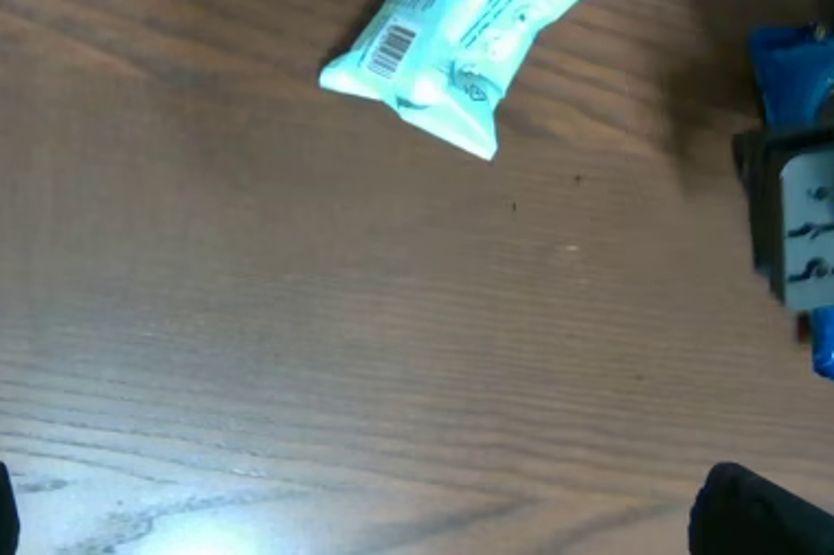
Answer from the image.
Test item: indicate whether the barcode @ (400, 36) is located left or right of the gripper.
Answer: Pretty sure it's right.
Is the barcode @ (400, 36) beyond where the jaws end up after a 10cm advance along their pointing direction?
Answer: Yes
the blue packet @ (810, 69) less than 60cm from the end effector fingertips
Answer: Yes
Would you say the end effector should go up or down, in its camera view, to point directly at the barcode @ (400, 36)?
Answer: Up in the wrist-cam view.
